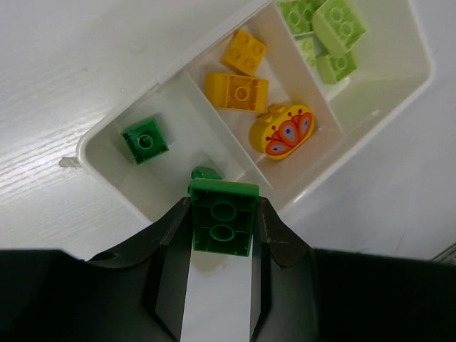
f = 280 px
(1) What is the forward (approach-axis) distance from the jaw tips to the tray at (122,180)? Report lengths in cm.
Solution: about 3.4 centimetres
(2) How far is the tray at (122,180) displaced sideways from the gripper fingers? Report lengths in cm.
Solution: left: 6.5 centimetres
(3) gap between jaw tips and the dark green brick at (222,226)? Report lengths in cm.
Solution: about 1.3 centimetres
